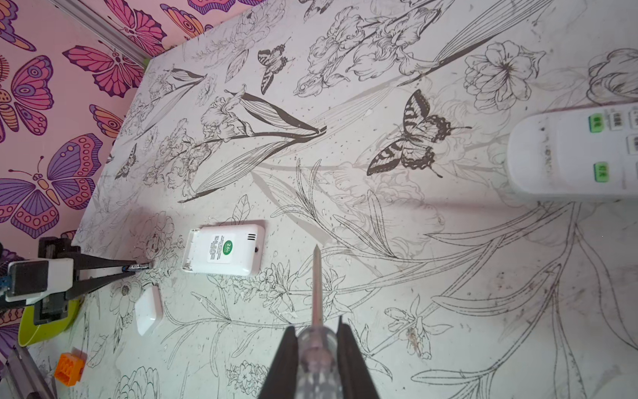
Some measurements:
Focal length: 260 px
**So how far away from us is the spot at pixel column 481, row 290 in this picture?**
18.1 cm.

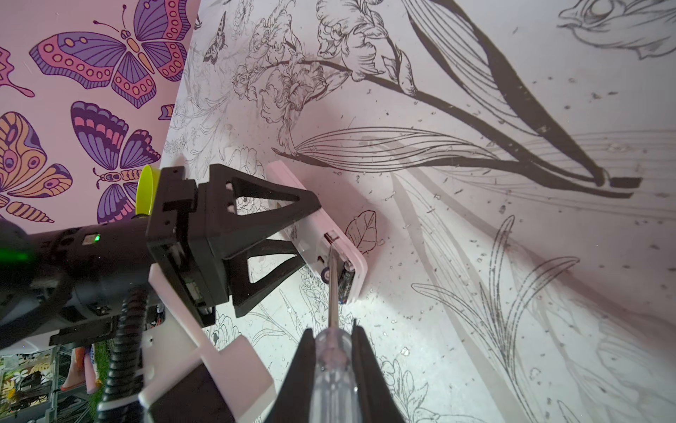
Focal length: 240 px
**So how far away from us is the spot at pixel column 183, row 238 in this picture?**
13.5 cm.

